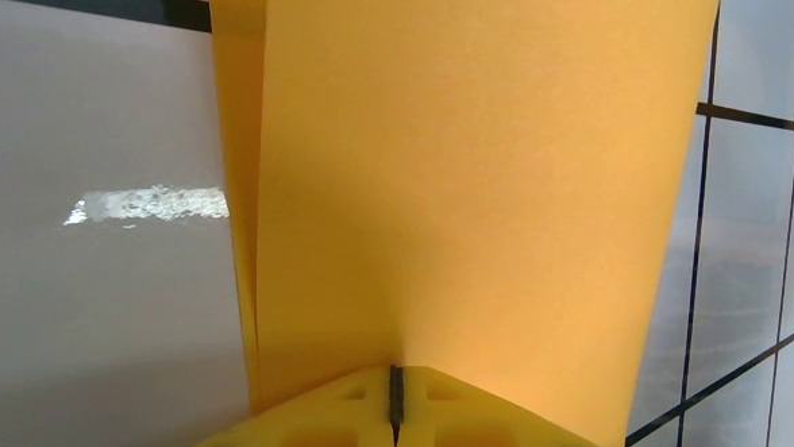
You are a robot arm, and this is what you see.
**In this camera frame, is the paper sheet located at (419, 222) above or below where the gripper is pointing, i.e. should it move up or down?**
That's a move up.

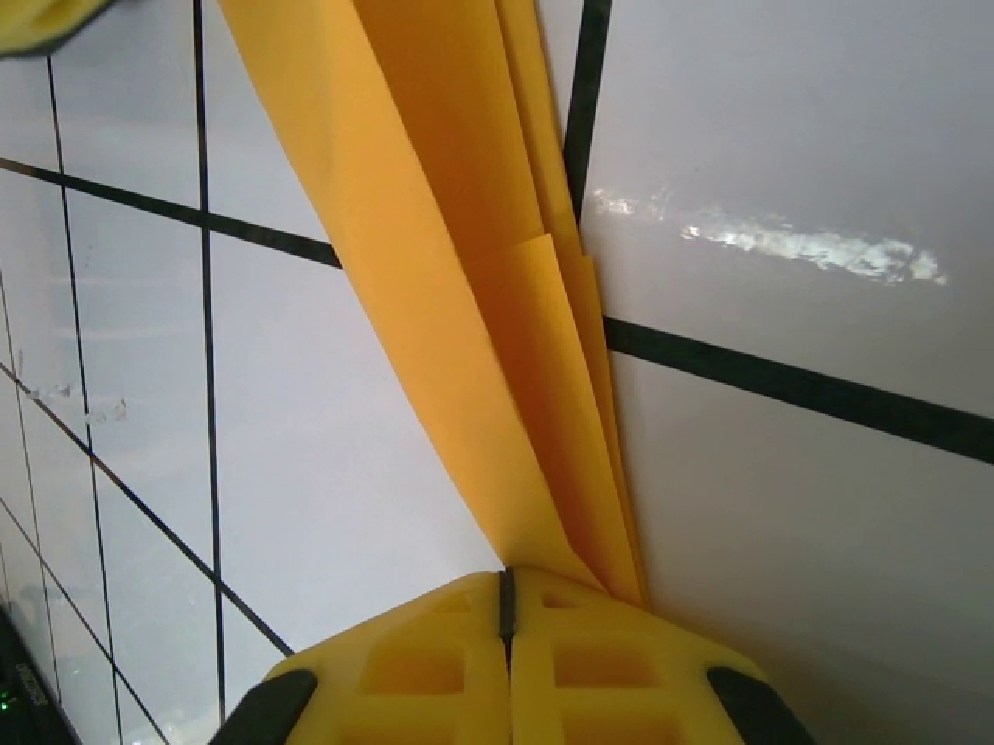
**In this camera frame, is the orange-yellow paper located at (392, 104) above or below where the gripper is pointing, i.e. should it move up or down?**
That's a move up.

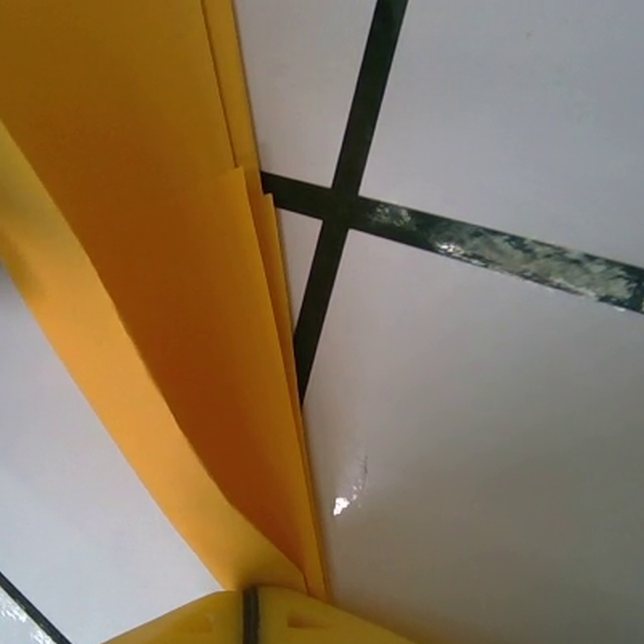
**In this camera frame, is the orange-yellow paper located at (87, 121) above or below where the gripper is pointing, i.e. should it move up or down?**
That's a move up.

